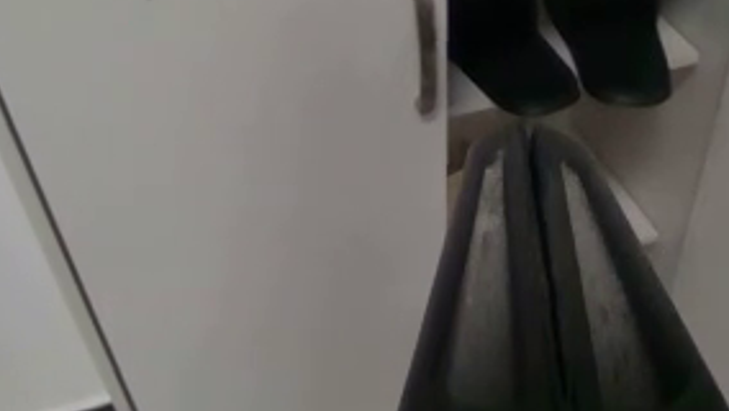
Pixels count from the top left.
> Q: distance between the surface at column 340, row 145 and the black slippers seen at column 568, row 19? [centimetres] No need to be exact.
roughly 26 centimeters
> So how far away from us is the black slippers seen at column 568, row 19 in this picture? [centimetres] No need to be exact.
roughly 64 centimeters
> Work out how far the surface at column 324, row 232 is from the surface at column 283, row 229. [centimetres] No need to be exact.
roughly 3 centimeters
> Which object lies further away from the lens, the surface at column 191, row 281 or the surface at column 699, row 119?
the surface at column 699, row 119
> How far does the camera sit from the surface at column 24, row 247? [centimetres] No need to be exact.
roughly 78 centimeters
